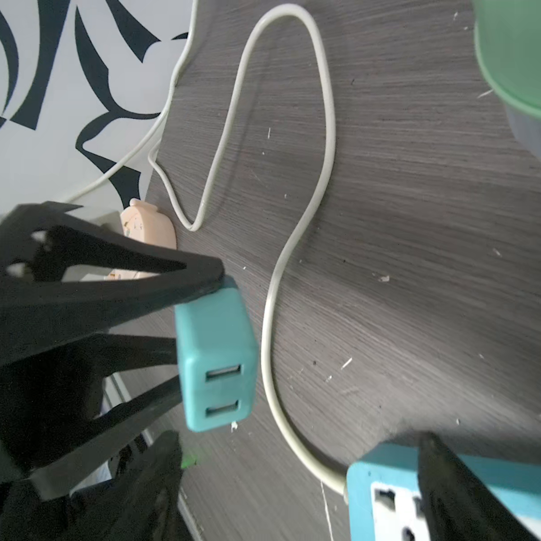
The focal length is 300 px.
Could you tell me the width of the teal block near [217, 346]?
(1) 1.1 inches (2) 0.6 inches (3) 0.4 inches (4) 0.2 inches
1
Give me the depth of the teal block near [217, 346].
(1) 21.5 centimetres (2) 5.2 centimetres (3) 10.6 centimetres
3
